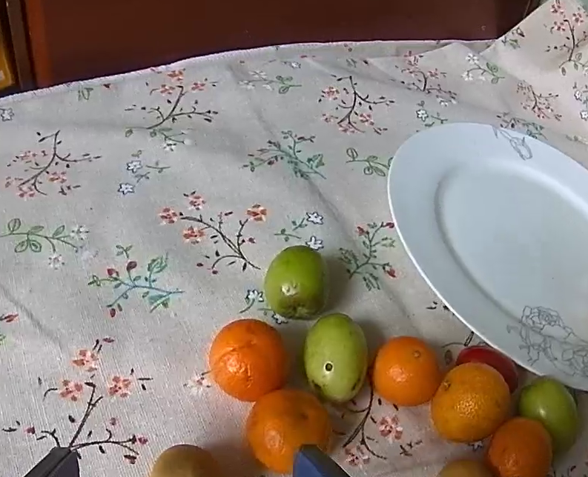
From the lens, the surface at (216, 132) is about 0.33 m away.
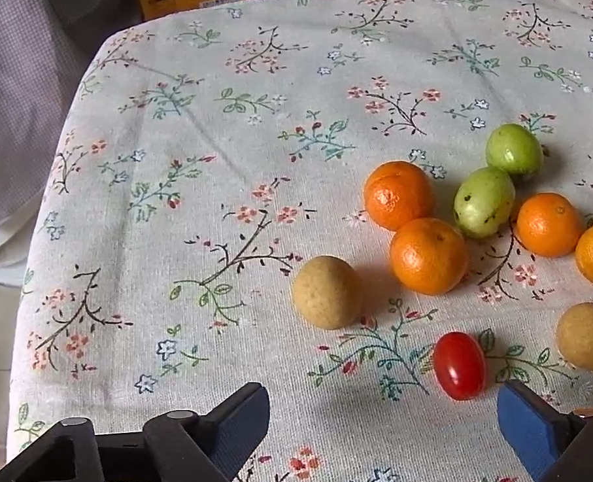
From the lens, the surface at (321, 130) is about 0.27 m away.
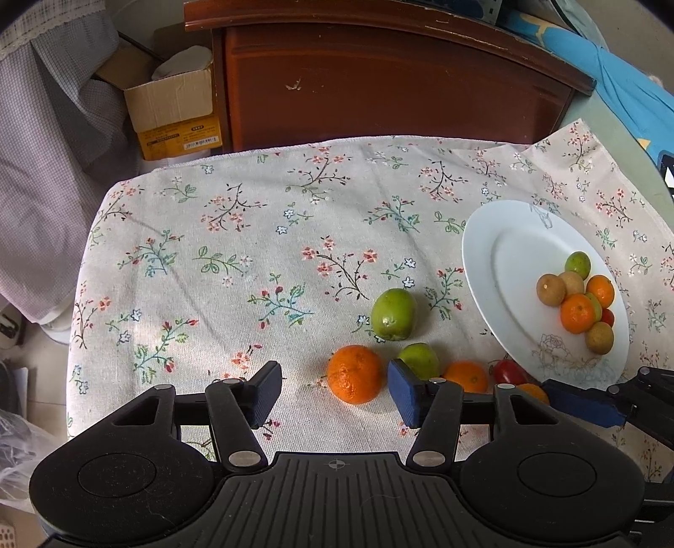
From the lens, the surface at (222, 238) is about 0.23 m away.
